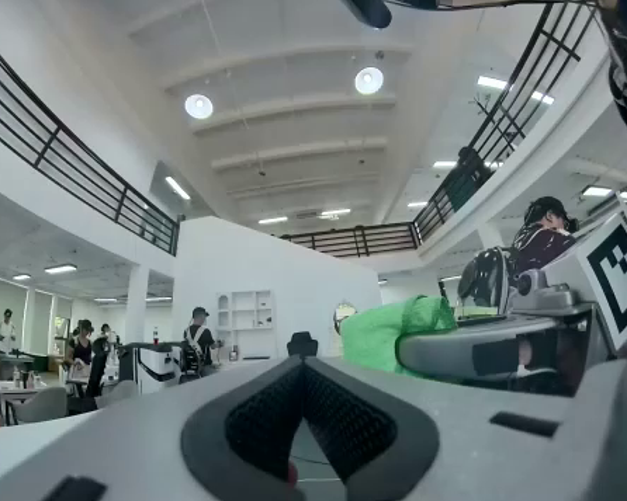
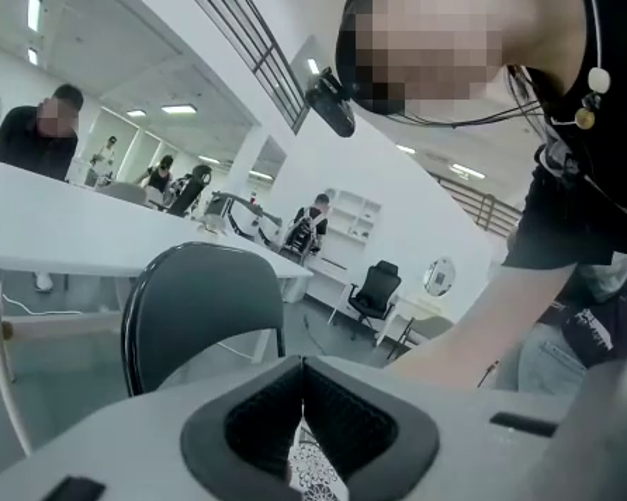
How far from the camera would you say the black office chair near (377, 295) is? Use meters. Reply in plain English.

The camera is separated from the black office chair near (377, 295) by 2.47 m.

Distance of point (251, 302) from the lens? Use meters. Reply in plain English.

Relative to the camera, point (251, 302) sits at a depth of 0.36 m.

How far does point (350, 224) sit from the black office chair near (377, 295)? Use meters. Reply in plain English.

Measured in 3D, the distance from the black office chair near (377, 295) to point (350, 224) is 0.92 m.

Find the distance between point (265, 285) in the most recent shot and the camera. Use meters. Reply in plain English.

The camera sees point (265, 285) in the most recent shot at a depth of 0.41 m.

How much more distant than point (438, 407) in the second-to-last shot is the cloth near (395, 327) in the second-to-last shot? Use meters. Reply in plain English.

The depth of the cloth near (395, 327) in the second-to-last shot exceeds that of point (438, 407) in the second-to-last shot by 0.07 m.

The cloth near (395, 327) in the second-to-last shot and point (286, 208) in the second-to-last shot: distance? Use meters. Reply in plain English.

Measured point to point, the cloth near (395, 327) in the second-to-last shot and point (286, 208) in the second-to-last shot are 5.17 m apart.

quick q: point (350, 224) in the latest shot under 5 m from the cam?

Yes

